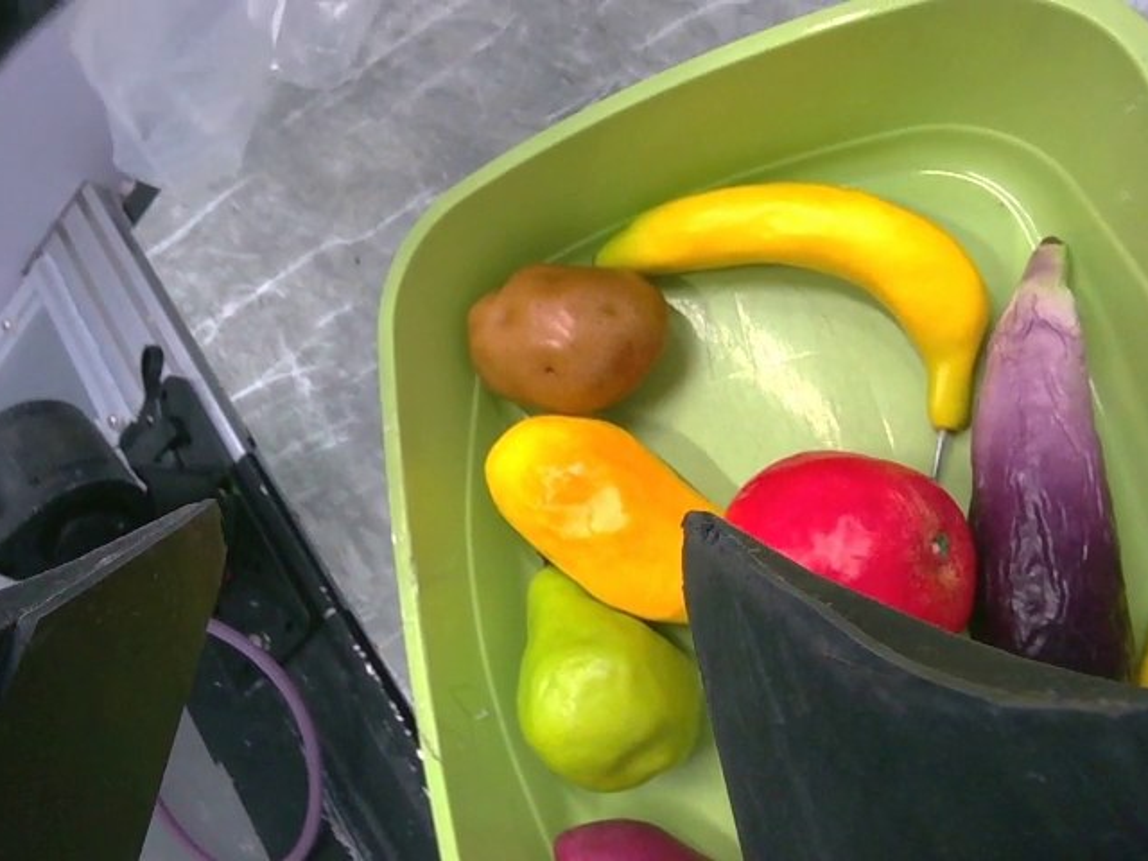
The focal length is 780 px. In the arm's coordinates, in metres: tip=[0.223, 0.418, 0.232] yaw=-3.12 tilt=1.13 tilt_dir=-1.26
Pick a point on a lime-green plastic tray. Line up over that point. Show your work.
Lime-green plastic tray: at (1008, 112)
Going straight down, the gripper lands at: (724, 550)
Error right in the picture ≈ 0.116 m
Error up in the picture ≈ 0.153 m
Picture right, in the arm's axes = (cos(yaw), sin(yaw)) = (cos(-3.12), sin(-3.12)) = (-1.000, -0.022)
Picture up, in the arm's axes = (-sin(yaw), cos(yaw)) = (0.022, -1.000)
Move = error right * picture right + error up * picture up = 0.116 * (-1.000, -0.022) + 0.153 * (0.022, -1.000) = (-0.113, -0.156) m
Target = tip + move = (0.223, 0.418) + (-0.113, -0.156) = (0.110, 0.262) m
Distance to move = sqrt((-0.113)^2 + (-0.156)^2) = 0.193 m
Already lined up (within 0.02 m)? 0.193 >= 0.02, so no
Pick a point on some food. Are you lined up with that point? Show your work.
Food: at (607, 695)
Going straight down, the gripper lands at: (724, 550)
Error right in the picture ≈ -0.027 m
Error up in the picture ≈ -0.052 m
Picture right, in the arm's axes = (cos(yaw), sin(yaw)) = (cos(-3.12), sin(-3.12)) = (-1.000, -0.022)
Picture up, in the arm's axes = (-sin(yaw), cos(yaw)) = (0.022, -1.000)
Move = error right * picture right + error up * picture up = -0.027 * (-1.000, -0.022) + (-0.052) * (0.022, -1.000) = (0.026, 0.053) m
Target = tip + move = (0.223, 0.418) + (0.026, 0.053) = (0.249, 0.471) m
Distance to move = sqrt(0.026^2 + 0.053^2) = 0.059 m
Lined up (within 0.02 m)? 0.059 >= 0.02, so no
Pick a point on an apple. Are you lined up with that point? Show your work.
Apple: at (851, 512)
Going straight down, the gripper lands at: (724, 550)
Error right in the picture ≈ 0.057 m
Error up in the picture ≈ 0.010 m
Picture right, in the arm's axes = (cos(yaw), sin(yaw)) = (cos(-3.12), sin(-3.12)) = (-1.000, -0.022)
Picture up, in the arm's axes = (-sin(yaw), cos(yaw)) = (0.022, -1.000)
Move = error right * picture right + error up * picture up = 0.057 * (-1.000, -0.022) + 0.010 * (0.022, -1.000) = (-0.057, -0.011) m
Target = tip + move = (0.223, 0.418) + (-0.057, -0.011) = (0.166, 0.407) m
Distance to move = sqrt((-0.057)^2 + (-0.011)^2) = 0.058 m
Lined up (within 0.02 m)? 0.058 >= 0.02, so no
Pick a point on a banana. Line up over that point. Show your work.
Banana: at (824, 228)
Going straight down, the gripper lands at: (724, 550)
Error right in the picture ≈ 0.053 m
Error up in the picture ≈ 0.119 m
Picture right, in the arm's axes = (cos(yaw), sin(yaw)) = (cos(-3.12), sin(-3.12)) = (-1.000, -0.022)
Picture up, in the arm's axes = (-sin(yaw), cos(yaw)) = (0.022, -1.000)
Move = error right * picture right + error up * picture up = 0.053 * (-1.000, -0.022) + 0.119 * (0.022, -1.000) = (-0.050, -0.120) m
Target = tip + move = (0.223, 0.418) + (-0.050, -0.120) = (0.173, 0.298) m
Distance to move = sqrt((-0.050)^2 + (-0.120)^2) = 0.130 m
Already lined up (within 0.02 m)? 0.130 >= 0.02, so no
